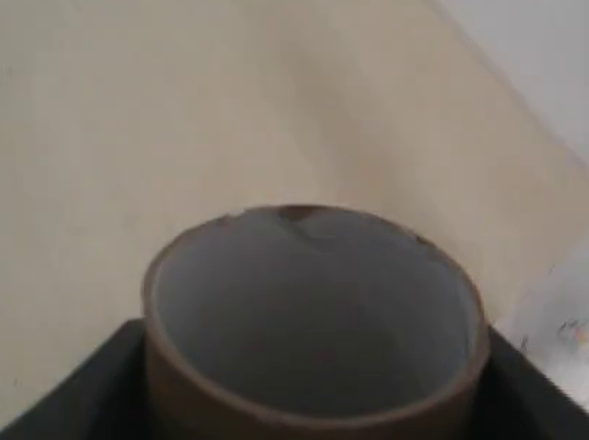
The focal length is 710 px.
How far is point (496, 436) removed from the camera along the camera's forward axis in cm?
9.3

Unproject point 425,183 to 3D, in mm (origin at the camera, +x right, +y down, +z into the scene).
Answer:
(111, -31, 599)

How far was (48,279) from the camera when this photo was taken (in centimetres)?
49.4

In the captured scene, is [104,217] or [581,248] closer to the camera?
[581,248]

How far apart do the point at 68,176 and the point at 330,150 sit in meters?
0.213

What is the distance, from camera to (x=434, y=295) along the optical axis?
107 millimetres

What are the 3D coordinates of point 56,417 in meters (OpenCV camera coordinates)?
(-0.028, 0.023, 0.086)

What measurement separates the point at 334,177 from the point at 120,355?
49.2cm

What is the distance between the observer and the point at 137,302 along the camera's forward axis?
49.4cm

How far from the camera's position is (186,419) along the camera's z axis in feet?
0.284

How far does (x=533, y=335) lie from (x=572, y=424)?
12.16 inches

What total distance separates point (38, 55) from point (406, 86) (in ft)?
1.084

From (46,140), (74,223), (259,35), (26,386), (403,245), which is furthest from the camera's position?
(259,35)

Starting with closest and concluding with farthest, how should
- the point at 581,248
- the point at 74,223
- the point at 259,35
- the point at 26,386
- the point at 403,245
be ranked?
the point at 403,245, the point at 581,248, the point at 26,386, the point at 74,223, the point at 259,35

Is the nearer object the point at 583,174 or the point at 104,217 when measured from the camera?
the point at 104,217

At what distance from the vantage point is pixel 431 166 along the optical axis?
24.10 inches

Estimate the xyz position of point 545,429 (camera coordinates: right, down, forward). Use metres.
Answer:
(0.029, 0.025, 0.085)

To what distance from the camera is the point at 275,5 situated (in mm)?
702

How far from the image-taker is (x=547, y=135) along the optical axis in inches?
25.86

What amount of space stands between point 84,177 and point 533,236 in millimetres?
362

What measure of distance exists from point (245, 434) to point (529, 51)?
0.644m

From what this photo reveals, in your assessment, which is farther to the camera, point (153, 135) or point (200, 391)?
point (153, 135)

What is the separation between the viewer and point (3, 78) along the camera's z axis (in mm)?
587
